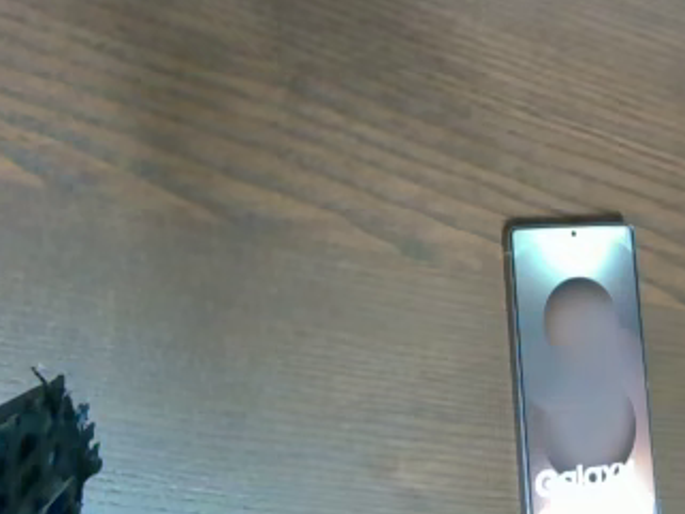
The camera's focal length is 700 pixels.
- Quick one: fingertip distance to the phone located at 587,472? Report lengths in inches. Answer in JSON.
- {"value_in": 11.5}
